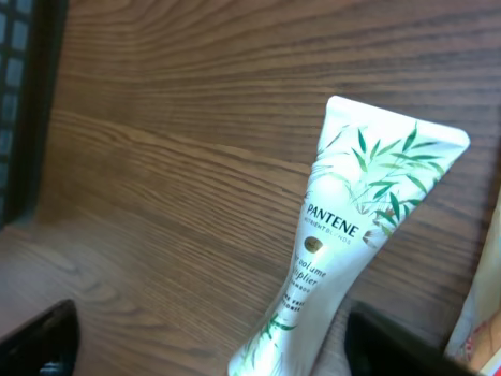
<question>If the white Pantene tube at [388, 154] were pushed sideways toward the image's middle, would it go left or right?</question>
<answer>Left</answer>
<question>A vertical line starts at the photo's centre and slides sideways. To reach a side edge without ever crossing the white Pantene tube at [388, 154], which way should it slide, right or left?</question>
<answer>Left</answer>
